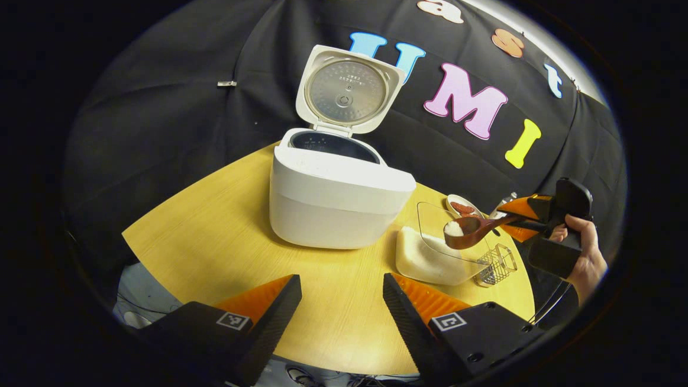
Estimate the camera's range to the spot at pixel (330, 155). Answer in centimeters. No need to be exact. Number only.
26

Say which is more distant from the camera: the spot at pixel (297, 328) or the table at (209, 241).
table at (209, 241)

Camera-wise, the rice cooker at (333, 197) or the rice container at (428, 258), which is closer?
rice cooker

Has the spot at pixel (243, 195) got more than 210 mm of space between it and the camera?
Yes.

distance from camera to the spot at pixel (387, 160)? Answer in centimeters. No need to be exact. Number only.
81

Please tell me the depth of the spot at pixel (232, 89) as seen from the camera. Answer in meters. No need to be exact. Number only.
0.66

